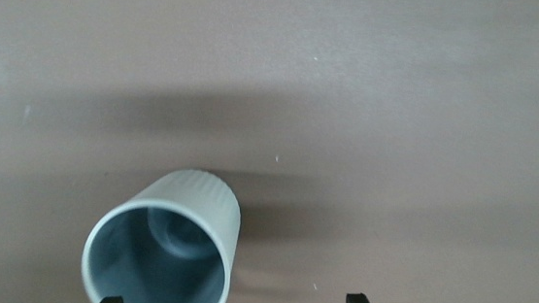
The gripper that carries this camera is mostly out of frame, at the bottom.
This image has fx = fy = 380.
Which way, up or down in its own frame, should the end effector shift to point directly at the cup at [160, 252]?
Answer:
It's down in the gripper's frame.
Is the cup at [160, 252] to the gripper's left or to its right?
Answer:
Left, judging by the image.
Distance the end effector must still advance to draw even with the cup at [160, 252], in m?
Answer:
Estimated 0.127 meters.
